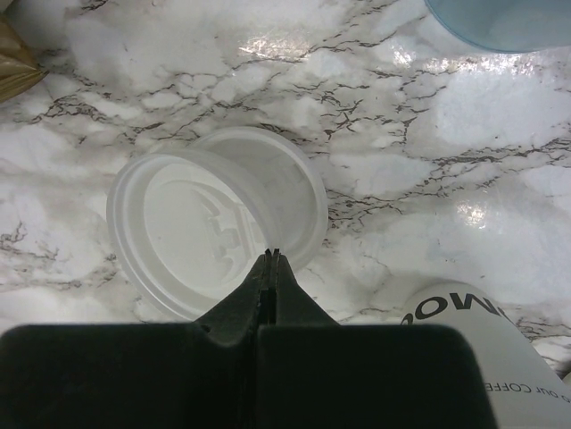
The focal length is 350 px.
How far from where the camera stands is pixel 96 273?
10.39 inches

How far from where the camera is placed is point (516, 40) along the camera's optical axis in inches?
6.42

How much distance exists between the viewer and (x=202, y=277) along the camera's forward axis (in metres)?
0.182

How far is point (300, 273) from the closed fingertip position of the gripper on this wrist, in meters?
0.088

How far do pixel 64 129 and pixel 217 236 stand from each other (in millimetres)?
138

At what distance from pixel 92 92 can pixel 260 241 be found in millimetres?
145

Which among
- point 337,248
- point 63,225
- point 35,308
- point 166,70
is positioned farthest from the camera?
point 35,308

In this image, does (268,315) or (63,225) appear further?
(63,225)

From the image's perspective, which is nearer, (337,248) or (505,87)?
(505,87)

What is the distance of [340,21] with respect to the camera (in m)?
0.174

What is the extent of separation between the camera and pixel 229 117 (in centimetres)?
20.2

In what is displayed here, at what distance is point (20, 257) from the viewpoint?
0.890ft

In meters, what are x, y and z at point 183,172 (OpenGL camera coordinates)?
(-0.048, 0.020, -0.160)

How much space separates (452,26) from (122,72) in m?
0.179

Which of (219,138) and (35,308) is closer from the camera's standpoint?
(219,138)

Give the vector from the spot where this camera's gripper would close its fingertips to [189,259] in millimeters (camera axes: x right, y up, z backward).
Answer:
(-45, -3, -32)

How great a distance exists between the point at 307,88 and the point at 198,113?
0.065 metres

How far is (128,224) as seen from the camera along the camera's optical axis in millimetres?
177

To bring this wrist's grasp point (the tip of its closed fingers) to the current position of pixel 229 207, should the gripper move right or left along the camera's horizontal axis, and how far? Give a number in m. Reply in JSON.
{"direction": "left", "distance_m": 0.020}

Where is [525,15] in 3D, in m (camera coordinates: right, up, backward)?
(0.109, 0.092, -0.159)

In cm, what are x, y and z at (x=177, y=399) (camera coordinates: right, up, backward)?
(-1.0, -1.7, -3.3)

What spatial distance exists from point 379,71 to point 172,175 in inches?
4.58

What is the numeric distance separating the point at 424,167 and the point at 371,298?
9.2cm

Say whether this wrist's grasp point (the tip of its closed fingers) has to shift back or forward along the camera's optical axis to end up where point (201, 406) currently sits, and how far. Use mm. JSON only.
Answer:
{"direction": "back", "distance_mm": 108}

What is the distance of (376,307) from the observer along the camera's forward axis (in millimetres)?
234

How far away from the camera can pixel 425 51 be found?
17.3cm

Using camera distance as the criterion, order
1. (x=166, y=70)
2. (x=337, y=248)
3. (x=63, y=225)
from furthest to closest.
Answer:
(x=63, y=225) → (x=337, y=248) → (x=166, y=70)
